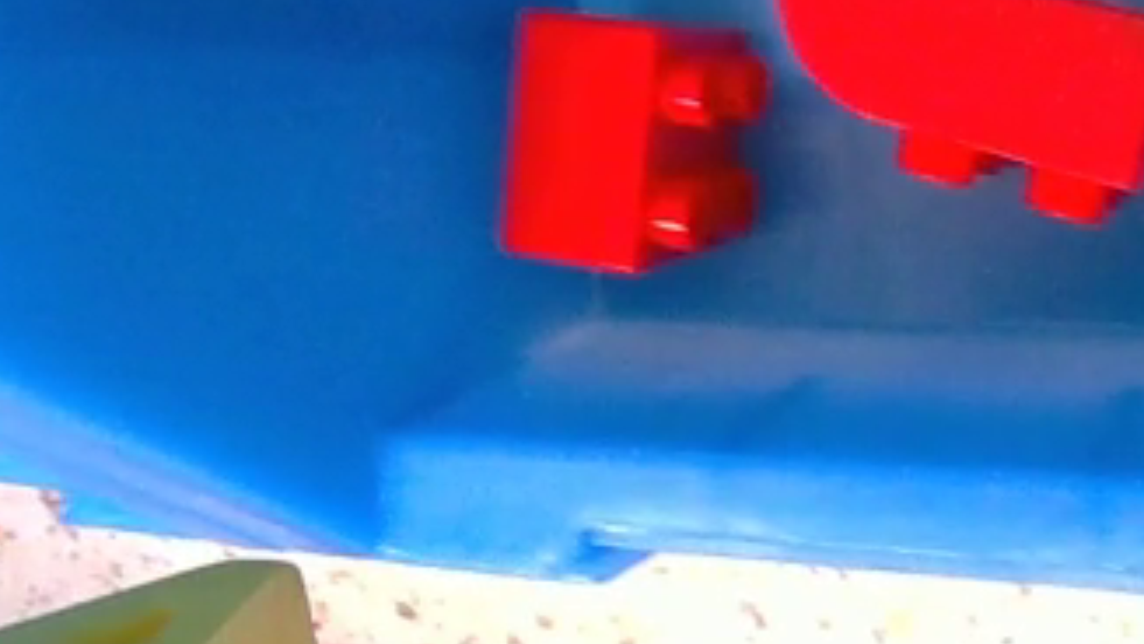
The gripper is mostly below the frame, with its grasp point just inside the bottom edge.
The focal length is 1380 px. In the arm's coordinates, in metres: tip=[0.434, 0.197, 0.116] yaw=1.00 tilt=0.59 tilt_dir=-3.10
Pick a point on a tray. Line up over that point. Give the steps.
Tray: at (1040, 474)
Going straight down, the gripper lands at: (959, 466)
Offset right in the image ≈ 0.009 m
Offset up in the image ≈ 0.000 m
Image right, in the arm's axes = (cos(yaw), sin(yaw)) = (cos(1.00), sin(1.00)) = (0.540, 0.841)
Image up, in the arm's axes = (-sin(yaw), cos(yaw)) = (-0.841, 0.540)
Move = offset right × image right + offset up × image up = 0.009 × (0.540, 0.841) + 0.000 × (-0.841, 0.540) = (0.005, 0.008) m
Goal = tip + move = (0.434, 0.197) + (0.005, 0.008) = (0.439, 0.205) m
Length of the move = √(0.005² + 0.008²) = 0.009 m
Lined up to begin with (within 0.02 m)? 0.009 < 0.02, so yes
